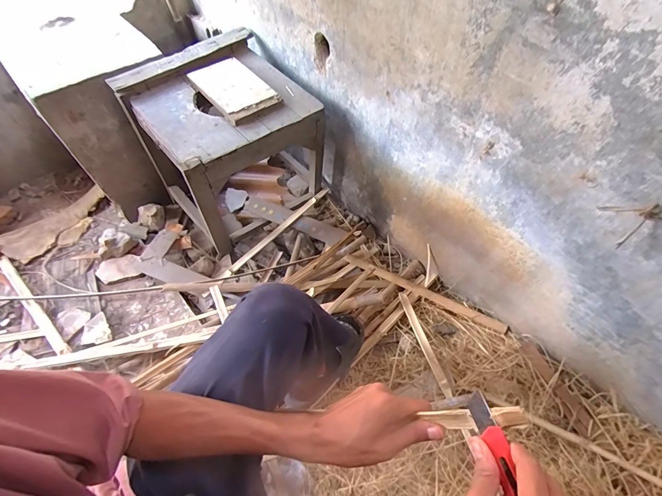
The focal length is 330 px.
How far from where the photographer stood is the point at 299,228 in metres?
1.138

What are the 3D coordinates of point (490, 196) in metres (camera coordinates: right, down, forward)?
(0.366, -0.118, 0.761)

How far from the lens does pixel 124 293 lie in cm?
103.7

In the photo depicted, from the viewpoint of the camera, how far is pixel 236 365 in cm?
43.7

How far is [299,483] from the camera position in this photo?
777 millimetres

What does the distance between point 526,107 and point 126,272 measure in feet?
3.828

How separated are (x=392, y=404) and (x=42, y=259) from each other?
4.152ft

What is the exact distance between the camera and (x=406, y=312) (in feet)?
3.316

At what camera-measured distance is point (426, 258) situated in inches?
42.89

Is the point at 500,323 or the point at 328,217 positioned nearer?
the point at 500,323

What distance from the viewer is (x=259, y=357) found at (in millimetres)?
435

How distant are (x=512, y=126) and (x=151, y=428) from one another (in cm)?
75.3

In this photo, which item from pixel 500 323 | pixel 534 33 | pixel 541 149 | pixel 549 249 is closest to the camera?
pixel 534 33

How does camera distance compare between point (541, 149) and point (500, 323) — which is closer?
point (541, 149)

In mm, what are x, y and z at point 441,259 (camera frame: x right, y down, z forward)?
(345, 35, 1038)

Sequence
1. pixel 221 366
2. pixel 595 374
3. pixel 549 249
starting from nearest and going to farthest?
pixel 221 366
pixel 549 249
pixel 595 374

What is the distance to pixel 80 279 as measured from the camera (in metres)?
1.054

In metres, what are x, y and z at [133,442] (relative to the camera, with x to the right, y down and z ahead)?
(-0.233, 0.230, 0.392)

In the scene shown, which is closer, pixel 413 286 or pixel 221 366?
pixel 221 366

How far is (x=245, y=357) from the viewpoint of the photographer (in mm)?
436

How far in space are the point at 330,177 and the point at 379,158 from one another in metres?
0.331

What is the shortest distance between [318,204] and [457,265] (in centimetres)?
54.5

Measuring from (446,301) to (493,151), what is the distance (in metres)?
0.502
